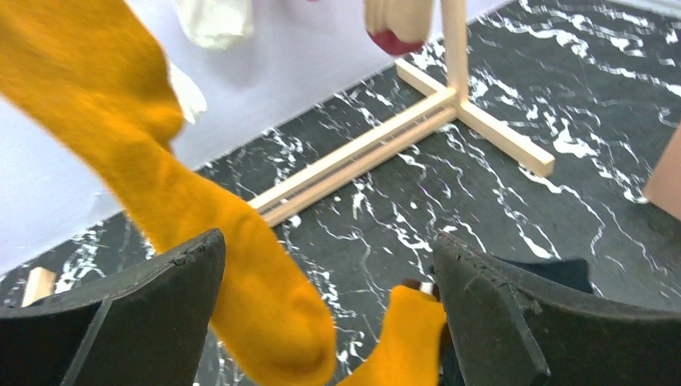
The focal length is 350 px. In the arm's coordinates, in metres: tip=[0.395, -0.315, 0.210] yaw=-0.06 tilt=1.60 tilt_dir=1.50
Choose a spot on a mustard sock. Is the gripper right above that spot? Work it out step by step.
Mustard sock: pixel (403, 362)
Spot straight below the gripper: (394, 355)
Gap right in the picture ~ 0.006 m
Gap up in the picture ~ -0.007 m
Picture right, in the arm's axes = (cos(yaw), sin(yaw)) = (cos(-0.06), sin(-0.06)) = (0.998, -0.060)
Picture up, in the arm's axes = (-sin(yaw), cos(yaw)) = (0.060, 0.998)
Move = gap right * picture right + gap up * picture up = 0.006 * (0.998, -0.060) + (-0.007) * (0.060, 0.998) = (0.006, -0.007) m
New position = tip + move = (0.395, -0.315) + (0.006, -0.007) = (0.401, -0.322) m
Length of the move = sqrt(0.006**2 + (-0.007)**2) = 0.009 m
Lined up (within 0.02 m)? 0.009 < 0.02, so yes
